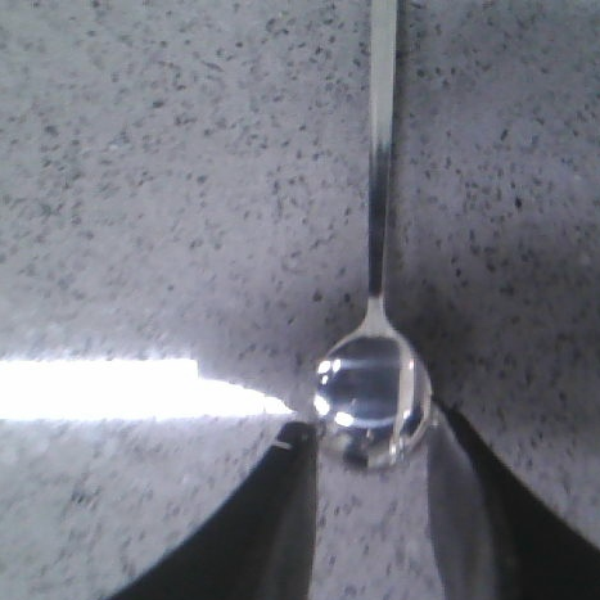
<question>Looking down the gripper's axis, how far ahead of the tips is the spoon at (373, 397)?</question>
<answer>Roughly 0.068 m</answer>
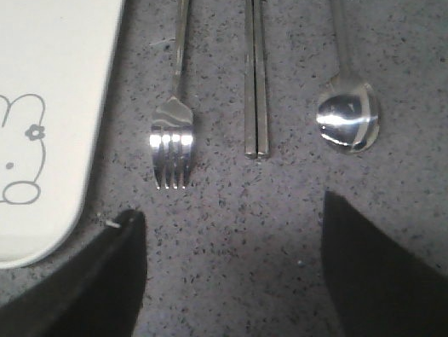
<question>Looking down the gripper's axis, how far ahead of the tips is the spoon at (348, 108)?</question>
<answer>Roughly 0.141 m</answer>
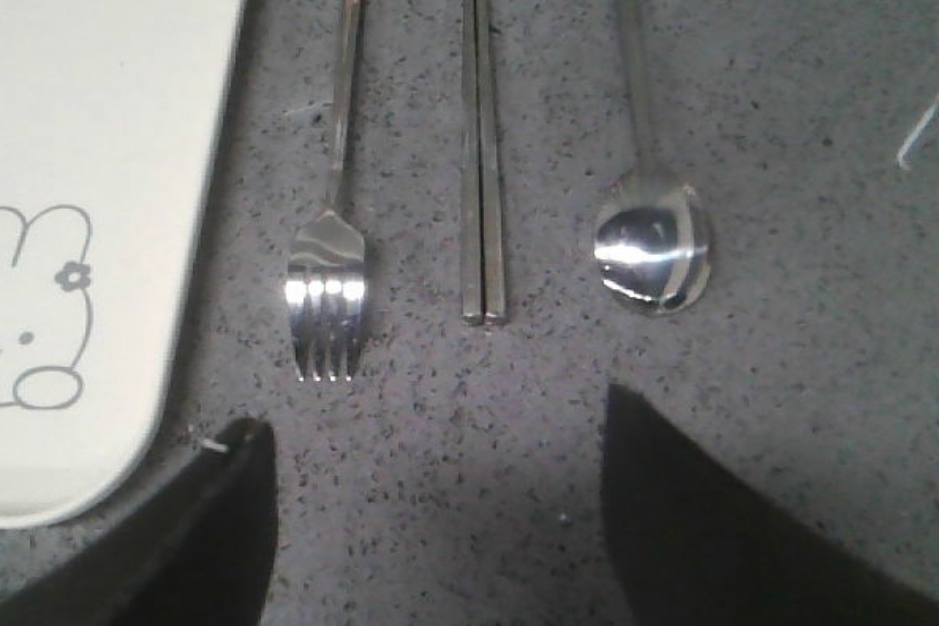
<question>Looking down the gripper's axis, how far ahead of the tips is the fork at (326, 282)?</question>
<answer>Roughly 0.130 m</answer>
